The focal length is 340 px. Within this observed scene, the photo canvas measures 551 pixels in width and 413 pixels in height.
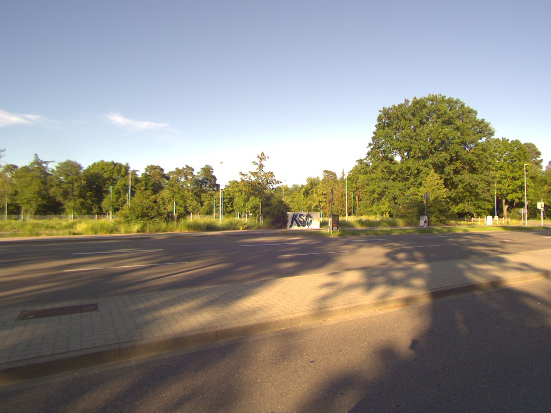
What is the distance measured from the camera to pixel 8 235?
18.2 m

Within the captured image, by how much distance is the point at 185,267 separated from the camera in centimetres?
852

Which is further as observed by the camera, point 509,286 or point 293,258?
point 293,258

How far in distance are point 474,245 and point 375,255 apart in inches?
219

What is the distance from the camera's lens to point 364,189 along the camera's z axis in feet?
175

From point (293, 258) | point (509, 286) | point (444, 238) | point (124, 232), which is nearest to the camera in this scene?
point (509, 286)

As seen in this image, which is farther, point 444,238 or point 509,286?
point 444,238

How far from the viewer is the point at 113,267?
8.51 meters

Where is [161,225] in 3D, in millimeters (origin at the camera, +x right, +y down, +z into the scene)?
(-7915, 1302, 23755)

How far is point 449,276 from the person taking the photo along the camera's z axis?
6.64 m

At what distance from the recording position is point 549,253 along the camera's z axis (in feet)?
33.7

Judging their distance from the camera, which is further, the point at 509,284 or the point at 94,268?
the point at 94,268

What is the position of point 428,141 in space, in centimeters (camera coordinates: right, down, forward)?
(2238, -911, 4901)

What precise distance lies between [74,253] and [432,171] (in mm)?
41894

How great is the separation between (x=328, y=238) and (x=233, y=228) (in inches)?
392

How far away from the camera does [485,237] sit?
17.2m

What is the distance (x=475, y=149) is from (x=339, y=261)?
47.6 meters

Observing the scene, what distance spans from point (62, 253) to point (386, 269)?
9889 mm

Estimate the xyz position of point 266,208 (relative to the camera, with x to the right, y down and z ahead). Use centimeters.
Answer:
(-78, 13, 2880)

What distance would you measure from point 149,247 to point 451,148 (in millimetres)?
47833

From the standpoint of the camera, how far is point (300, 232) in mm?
21566

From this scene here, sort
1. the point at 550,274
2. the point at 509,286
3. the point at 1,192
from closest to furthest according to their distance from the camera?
the point at 509,286, the point at 550,274, the point at 1,192

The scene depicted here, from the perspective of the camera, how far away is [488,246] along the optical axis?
1312 cm
